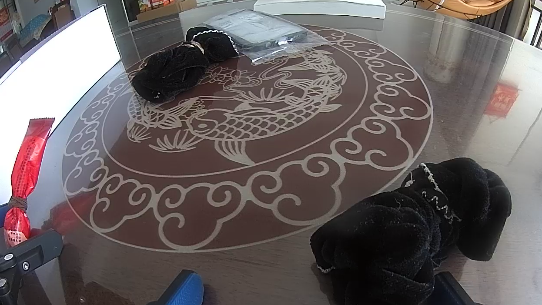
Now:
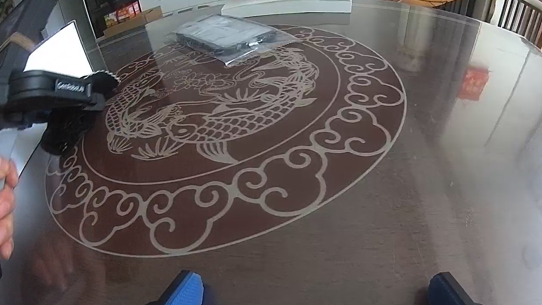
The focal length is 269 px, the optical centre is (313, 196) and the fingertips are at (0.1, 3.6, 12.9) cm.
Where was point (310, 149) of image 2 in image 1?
[329, 158]
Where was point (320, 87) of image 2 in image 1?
[346, 93]
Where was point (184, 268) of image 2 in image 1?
[186, 267]
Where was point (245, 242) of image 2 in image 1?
[252, 247]
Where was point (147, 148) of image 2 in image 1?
[166, 139]
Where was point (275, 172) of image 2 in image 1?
[291, 178]
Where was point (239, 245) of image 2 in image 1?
[245, 250]
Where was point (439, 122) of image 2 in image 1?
[463, 141]
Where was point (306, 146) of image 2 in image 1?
[325, 154]
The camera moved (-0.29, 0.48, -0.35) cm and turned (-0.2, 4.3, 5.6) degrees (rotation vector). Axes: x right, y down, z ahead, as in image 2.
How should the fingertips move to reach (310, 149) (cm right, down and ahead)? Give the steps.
In image 1: (329, 158)
Lens distortion: small
Corrected for the turn = (329, 158) rotated by (0.2, -4.3, -5.6) degrees = (305, 157)
Shift in y = 157 − 149 = 8 px, too small to triangulate
Depth by eye ≈ 16.6 cm
Right of the camera = (x − centre x) × depth / focal length = (310 − 313) × 16.6 / 269 = -0.2 cm
Down from the camera = (y − centre y) × depth / focal length = (149 − 196) × 16.6 / 269 = -2.9 cm
Offset = (right, down, depth) − fingertips = (-0.2, -2.9, 16.6) − (0.1, 3.6, 12.9) = (-0.3, -6.5, 3.7) cm
Would the fingertips close on that exact spot? no
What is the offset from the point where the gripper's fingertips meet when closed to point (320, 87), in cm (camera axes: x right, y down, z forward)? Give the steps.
In image 1: (346, 93)
Lens distortion: small
Corrected for the turn = (346, 93) rotated by (0.2, -4.3, -5.6) degrees = (316, 91)
Shift in x = 316 − 320 = -4 px, too small to triangulate
Depth by eye ≈ 20.9 cm
Right of the camera ≈ 0.6 cm
Down from the camera ≈ -9.0 cm
Offset = (right, down, depth) − fingertips = (0.6, -9.0, 20.9) − (0.1, 3.6, 12.9) = (0.5, -12.6, 8.0) cm
Would the fingertips close on that exact spot? no
